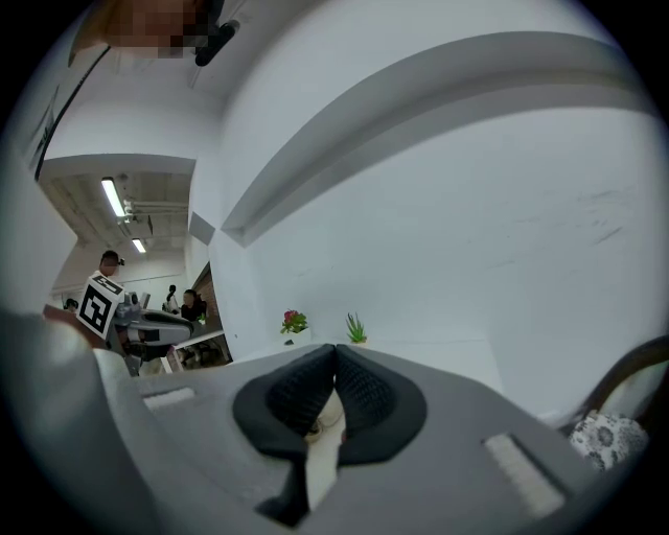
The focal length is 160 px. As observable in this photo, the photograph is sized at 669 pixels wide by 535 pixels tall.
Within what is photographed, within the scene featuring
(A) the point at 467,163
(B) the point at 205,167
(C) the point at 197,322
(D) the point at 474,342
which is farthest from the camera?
(C) the point at 197,322

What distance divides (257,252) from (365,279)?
0.75 meters

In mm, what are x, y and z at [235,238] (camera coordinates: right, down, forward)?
(-733, -204, 1039)

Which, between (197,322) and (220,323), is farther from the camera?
(197,322)

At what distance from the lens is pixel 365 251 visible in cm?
50.6

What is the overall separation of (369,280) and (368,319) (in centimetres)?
13.8

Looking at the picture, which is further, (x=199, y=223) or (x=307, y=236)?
(x=199, y=223)

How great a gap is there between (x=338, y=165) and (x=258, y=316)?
3.505ft

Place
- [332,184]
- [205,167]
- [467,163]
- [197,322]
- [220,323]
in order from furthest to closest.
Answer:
[197,322], [220,323], [205,167], [332,184], [467,163]

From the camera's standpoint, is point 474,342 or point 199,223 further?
point 199,223

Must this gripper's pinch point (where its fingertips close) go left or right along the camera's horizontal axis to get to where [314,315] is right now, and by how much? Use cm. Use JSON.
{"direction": "left", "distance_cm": 8.8}

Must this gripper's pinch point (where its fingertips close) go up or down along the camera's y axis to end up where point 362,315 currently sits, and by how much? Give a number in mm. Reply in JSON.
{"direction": "down", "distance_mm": 118}

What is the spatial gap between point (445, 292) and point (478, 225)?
193mm

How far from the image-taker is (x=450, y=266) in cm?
36.2

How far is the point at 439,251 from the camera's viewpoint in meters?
0.37

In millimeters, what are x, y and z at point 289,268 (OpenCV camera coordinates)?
(-228, 7, 758)

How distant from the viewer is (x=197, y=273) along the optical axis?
91.53 inches

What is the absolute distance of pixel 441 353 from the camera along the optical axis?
337 millimetres

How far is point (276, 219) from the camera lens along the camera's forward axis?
788 millimetres

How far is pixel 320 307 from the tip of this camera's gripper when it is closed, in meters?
0.57

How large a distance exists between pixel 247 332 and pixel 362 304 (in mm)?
901

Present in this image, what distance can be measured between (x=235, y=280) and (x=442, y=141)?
50.55 inches

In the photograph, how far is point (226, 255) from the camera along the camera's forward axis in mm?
980

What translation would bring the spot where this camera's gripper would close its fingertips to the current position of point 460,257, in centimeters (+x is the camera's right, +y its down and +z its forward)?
(32.9, -7.6, 23.6)

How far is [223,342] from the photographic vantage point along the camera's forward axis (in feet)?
6.97

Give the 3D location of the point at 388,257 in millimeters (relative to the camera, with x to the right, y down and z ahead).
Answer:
(160, -27, 463)

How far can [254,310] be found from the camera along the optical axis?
1.04 meters
